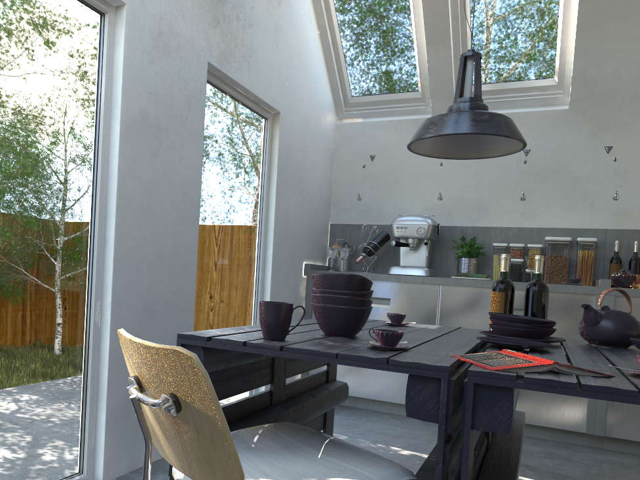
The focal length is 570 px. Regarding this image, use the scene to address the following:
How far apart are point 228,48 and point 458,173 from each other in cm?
224

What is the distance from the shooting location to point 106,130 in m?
2.48

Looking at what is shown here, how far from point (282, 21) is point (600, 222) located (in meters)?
2.67

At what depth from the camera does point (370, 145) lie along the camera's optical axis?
5083mm

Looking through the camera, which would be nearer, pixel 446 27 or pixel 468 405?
pixel 468 405

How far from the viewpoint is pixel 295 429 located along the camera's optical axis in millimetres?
1755

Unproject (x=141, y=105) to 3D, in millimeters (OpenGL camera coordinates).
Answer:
(-816, 621, -2631)

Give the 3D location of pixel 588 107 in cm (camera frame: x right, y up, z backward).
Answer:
(194, 95, -455)

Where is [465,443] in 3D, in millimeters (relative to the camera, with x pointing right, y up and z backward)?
(332, -472, -1345)

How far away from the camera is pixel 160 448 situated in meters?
1.40

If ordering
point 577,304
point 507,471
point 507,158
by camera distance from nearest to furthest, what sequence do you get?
point 507,471 < point 577,304 < point 507,158

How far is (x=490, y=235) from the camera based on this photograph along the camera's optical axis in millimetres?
4678

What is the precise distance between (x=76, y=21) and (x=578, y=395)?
2264 millimetres

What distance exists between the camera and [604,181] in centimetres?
447

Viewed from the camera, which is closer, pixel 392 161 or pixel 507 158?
pixel 507 158

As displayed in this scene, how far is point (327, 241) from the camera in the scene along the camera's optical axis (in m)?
5.11

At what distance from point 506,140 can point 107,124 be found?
65.5 inches

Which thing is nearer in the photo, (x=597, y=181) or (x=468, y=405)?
(x=468, y=405)

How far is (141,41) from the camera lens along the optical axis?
2.63 metres

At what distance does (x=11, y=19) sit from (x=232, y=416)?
1644 mm

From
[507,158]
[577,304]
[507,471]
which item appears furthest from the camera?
[507,158]

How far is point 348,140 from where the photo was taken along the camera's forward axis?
515 cm

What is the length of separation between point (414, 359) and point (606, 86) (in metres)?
3.69
